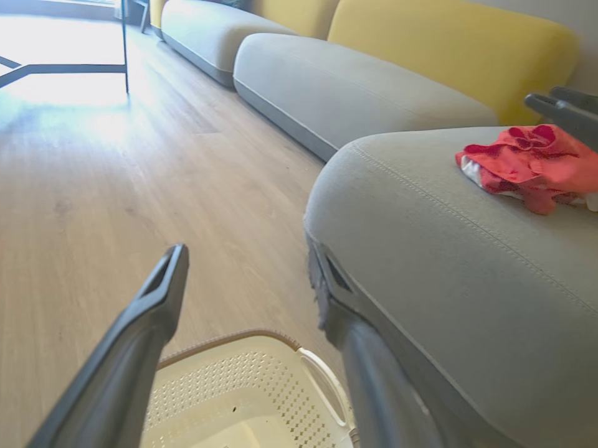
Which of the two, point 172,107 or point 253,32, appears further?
point 253,32

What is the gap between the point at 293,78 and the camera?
1.22 metres

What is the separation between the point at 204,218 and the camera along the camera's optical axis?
2.722ft

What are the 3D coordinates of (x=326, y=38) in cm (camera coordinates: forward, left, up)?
(179.0, -16.1, 110.1)

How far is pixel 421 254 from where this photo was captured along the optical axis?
0.51 metres

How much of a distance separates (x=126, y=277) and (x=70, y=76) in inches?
53.45

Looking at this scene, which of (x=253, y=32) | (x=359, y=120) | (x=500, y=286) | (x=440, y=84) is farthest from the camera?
(x=253, y=32)

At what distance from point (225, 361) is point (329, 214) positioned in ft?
1.14

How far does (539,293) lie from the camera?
1.357 feet

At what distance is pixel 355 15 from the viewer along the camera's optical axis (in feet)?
5.15

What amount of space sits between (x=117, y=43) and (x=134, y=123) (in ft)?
4.33

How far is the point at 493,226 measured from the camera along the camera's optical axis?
0.46 metres

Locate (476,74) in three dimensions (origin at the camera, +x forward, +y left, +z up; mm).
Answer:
(1216, -673, 573)

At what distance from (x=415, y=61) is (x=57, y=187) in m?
1.47

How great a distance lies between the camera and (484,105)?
1.19 m

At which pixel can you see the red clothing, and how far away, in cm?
[534, 162], 45.8 cm

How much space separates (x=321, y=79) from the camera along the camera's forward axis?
1.13 meters
